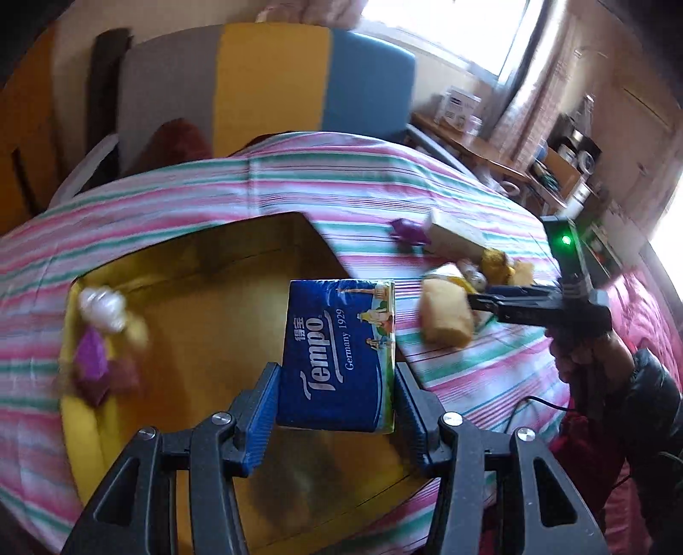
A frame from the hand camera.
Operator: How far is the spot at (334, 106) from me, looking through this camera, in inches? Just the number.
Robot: 29.7
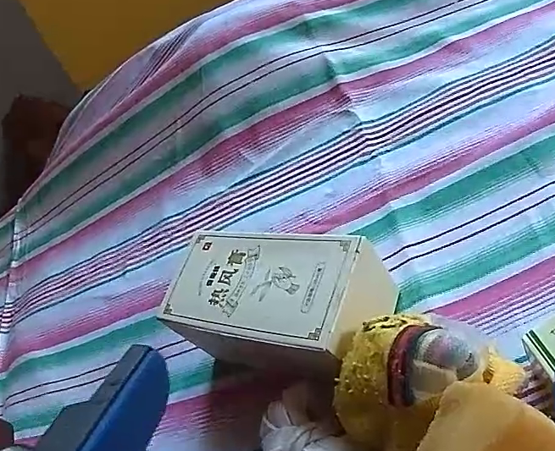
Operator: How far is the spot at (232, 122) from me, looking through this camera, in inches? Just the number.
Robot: 14.5
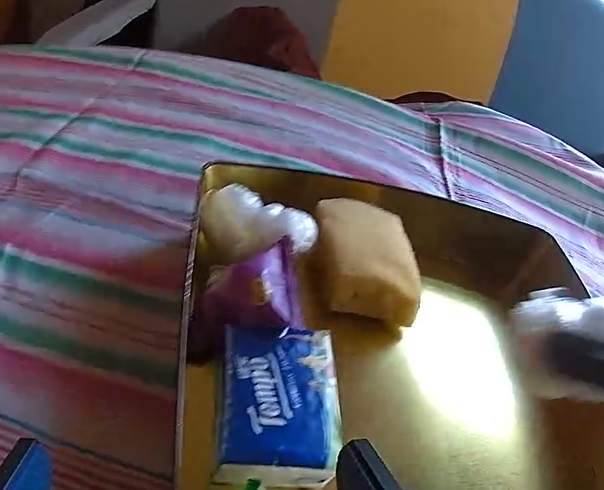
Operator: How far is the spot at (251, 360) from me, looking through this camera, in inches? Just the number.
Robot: 7.9
